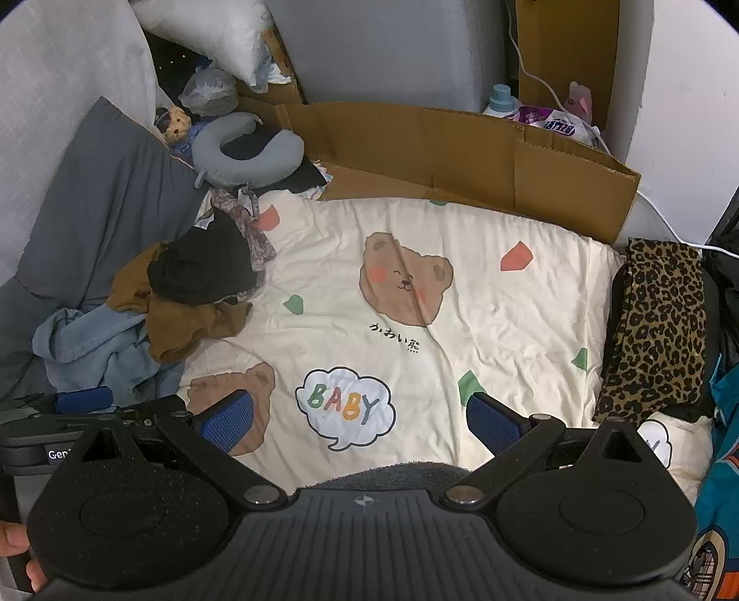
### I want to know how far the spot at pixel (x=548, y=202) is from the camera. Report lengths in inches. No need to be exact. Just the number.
23

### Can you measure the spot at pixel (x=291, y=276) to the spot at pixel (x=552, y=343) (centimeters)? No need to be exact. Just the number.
53

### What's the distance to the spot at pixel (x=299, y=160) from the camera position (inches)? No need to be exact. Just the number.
30

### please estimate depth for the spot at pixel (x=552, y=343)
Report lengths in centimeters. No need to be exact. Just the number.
53

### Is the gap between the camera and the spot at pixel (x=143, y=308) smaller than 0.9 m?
yep

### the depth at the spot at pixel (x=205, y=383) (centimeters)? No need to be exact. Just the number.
64

